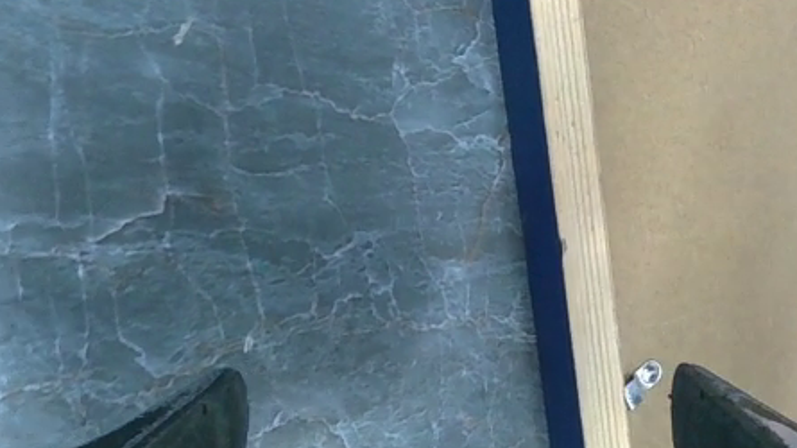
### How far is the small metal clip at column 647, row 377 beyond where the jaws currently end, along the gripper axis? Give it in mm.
44 mm

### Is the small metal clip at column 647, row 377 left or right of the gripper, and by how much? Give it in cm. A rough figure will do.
right 5 cm

